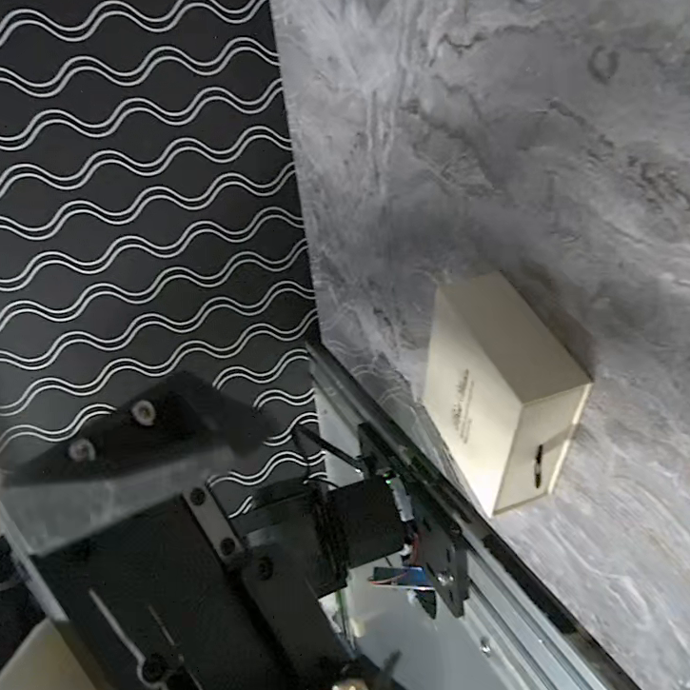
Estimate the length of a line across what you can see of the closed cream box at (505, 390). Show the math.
Actual size ≈ 10.8 cm
Edges: (450, 279), (554, 487)
Size in the image = √((554 - 450)² + (487 - 279)²) = 233 px
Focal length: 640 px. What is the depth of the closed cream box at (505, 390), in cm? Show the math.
Depth = focal length · actual size / size in the image = 640 · 10.8 / 233 = 29.7 cm
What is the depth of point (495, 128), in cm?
29.5
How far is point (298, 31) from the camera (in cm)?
54.4
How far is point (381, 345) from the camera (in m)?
0.54
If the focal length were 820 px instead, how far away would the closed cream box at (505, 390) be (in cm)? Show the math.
Depth = focal length · actual size / size in the image = 820 · 10.8 / 233 = 38.0 cm
